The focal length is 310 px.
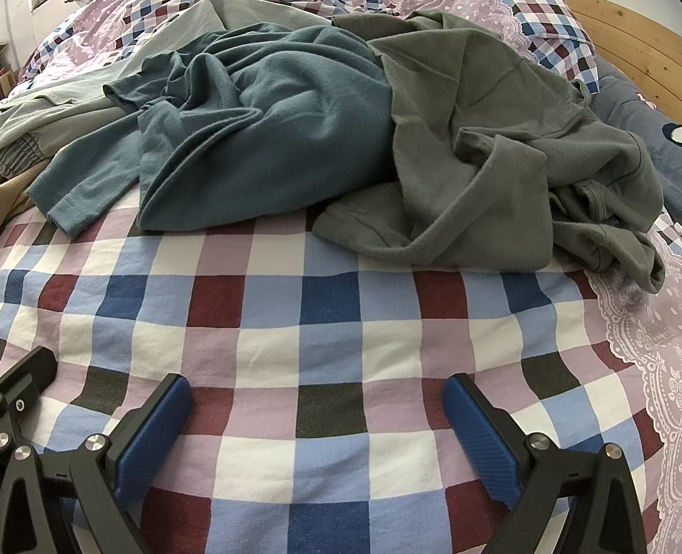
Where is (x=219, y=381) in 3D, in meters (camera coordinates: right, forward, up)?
(-0.044, 0.102, -0.039)

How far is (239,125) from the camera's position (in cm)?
11.4

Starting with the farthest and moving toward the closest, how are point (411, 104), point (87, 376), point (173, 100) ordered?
1. point (173, 100)
2. point (411, 104)
3. point (87, 376)

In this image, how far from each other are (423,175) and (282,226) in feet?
0.234

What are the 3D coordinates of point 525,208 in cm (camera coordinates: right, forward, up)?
(8.4, 11.9, 3.2)

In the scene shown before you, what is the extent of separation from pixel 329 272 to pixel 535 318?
96 millimetres

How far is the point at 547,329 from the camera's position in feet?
0.372

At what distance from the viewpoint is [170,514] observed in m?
0.058

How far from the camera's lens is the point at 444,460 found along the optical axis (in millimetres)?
79

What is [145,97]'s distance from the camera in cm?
22.2

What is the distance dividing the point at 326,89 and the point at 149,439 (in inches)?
6.03

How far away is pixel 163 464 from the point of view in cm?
7.1

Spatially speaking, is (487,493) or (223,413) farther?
(223,413)

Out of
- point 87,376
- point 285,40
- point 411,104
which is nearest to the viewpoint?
point 87,376

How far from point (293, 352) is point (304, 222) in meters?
0.066

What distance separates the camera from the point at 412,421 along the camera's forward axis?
0.091m

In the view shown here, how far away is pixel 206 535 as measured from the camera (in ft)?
0.183

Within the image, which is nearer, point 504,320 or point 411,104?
point 504,320

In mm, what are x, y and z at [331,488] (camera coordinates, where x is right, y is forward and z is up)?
(-2, 72, -60)

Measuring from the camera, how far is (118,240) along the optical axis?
0.438 feet

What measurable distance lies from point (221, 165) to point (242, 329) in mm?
72

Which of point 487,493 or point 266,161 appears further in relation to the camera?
point 266,161

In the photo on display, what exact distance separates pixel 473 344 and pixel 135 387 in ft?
0.440
